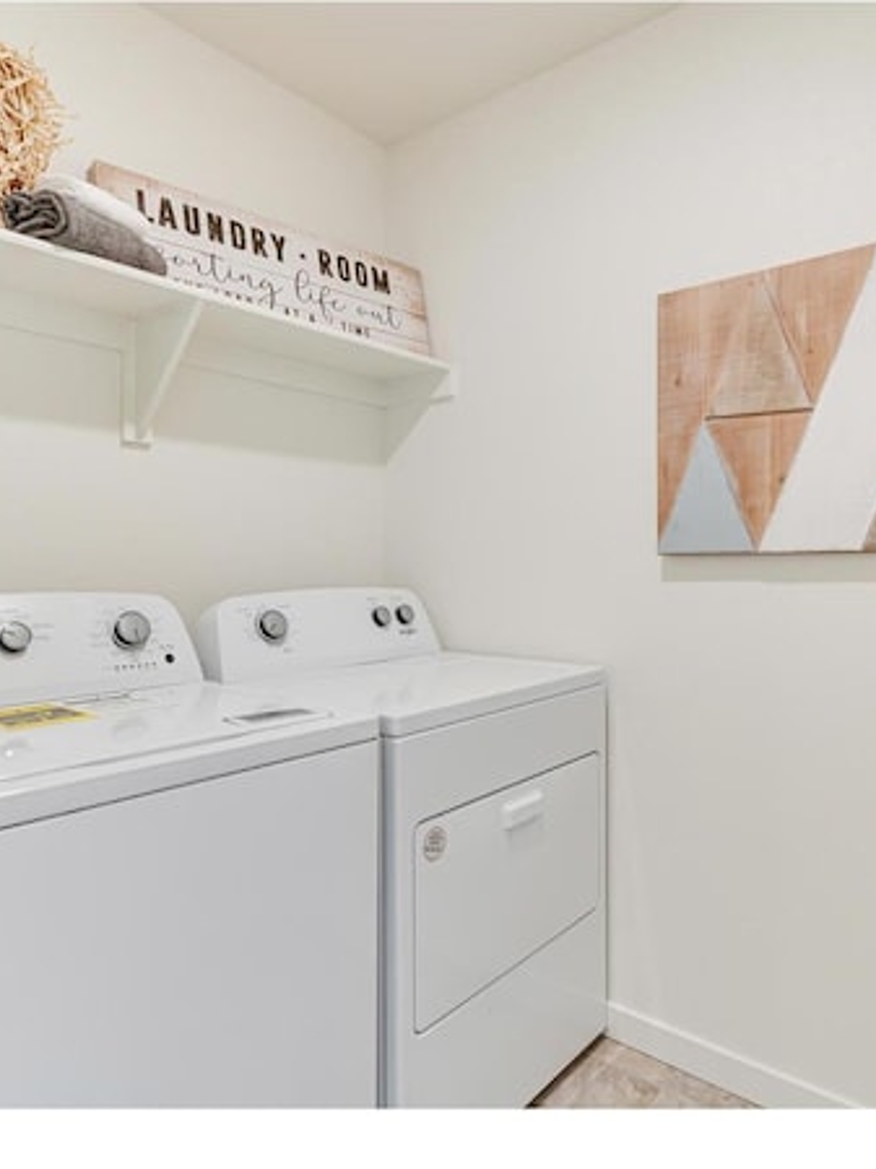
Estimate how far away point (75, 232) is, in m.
1.282
